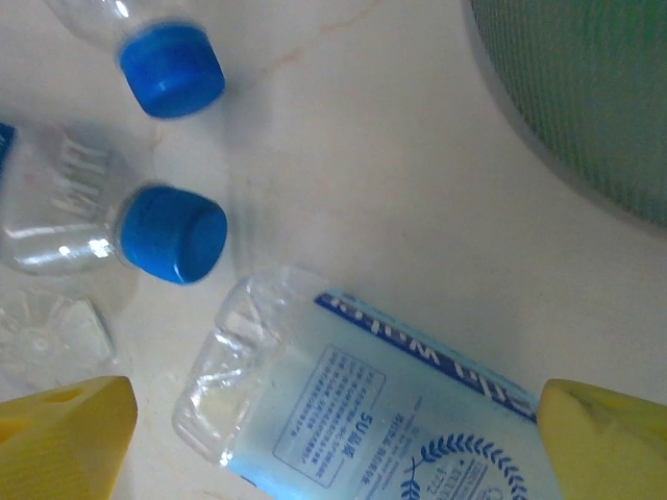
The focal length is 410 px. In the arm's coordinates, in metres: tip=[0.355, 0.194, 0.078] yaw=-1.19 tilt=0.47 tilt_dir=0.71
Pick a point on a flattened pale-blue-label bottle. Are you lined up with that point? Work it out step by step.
Flattened pale-blue-label bottle: pixel (365, 418)
Going straight down, the gripper lands at: (342, 384)
Error right in the image ~ 0.006 m
Error up in the image ~ -0.008 m
Image right, in the arm's axes = (cos(yaw), sin(yaw)) = (cos(-1.19), sin(-1.19)) = (0.372, -0.928)
Image up, in the arm's axes = (-sin(yaw), cos(yaw)) = (0.928, 0.372)
Move = error right * image right + error up * image up = 0.006 * (0.372, -0.928) + (-0.008) * (0.928, 0.372) = (-0.005, -0.009) m
Goal = tip + move = (0.355, 0.194) + (-0.005, -0.009) = (0.350, 0.185) m
Length of the move = sqrt((-0.005)**2 + (-0.009)**2) = 0.010 m
Lined up (within 0.02 m)? 0.010 < 0.02, so yes
